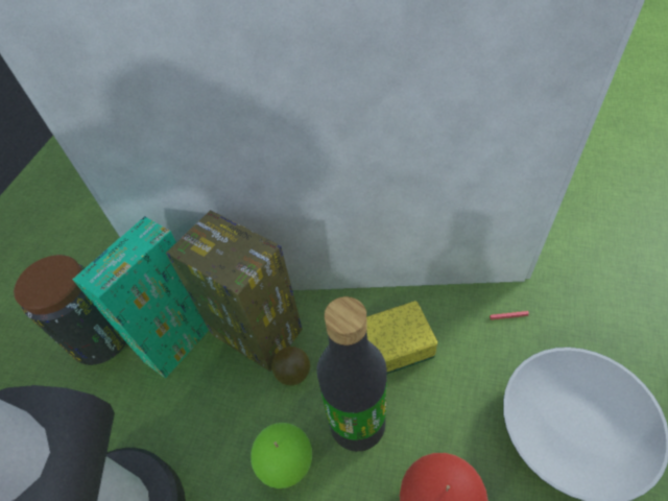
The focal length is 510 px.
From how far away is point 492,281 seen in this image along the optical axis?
64.2 cm

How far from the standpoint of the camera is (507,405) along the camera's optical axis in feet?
1.702

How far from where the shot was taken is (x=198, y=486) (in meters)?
0.524

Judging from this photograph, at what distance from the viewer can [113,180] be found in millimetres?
501

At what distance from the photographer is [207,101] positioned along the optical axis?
0.428m

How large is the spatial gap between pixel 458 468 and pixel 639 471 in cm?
18.2

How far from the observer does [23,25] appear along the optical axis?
0.375 metres

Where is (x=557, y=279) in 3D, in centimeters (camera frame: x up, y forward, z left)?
(-3.6, 64.0, -27.9)

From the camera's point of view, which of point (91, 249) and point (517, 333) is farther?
point (91, 249)

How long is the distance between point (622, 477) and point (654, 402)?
0.080 meters

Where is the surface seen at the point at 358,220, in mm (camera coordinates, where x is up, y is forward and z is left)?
(32, 549, -26)

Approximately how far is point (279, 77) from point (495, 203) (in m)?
0.256

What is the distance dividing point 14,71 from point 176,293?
250 mm

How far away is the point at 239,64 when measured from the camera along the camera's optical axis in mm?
400

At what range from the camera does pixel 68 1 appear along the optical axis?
360 mm

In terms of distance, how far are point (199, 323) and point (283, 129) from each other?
0.895 feet

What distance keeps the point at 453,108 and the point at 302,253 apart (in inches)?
9.69

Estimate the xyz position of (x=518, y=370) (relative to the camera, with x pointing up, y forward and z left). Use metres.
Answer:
(-0.125, 0.536, -0.192)

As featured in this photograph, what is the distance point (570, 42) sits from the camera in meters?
0.385
